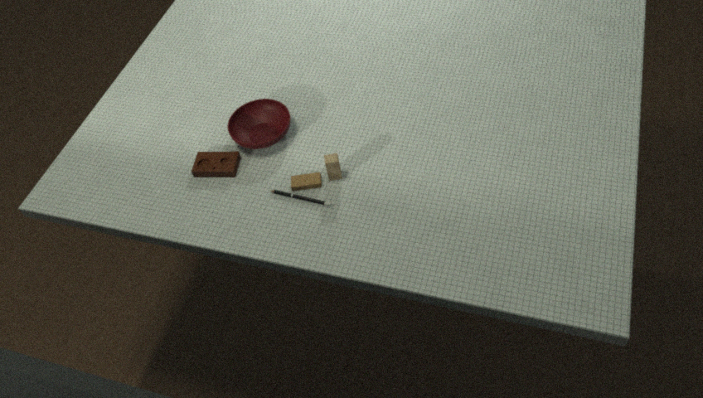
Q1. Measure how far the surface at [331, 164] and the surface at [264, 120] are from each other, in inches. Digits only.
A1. 9.2

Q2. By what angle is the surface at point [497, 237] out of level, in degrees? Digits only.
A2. 0

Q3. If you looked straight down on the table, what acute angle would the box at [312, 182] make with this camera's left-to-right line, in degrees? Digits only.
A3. 5

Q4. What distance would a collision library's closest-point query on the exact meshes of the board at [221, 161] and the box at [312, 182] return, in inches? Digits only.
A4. 4.6

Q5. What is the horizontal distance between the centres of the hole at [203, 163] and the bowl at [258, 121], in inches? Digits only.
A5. 5.4

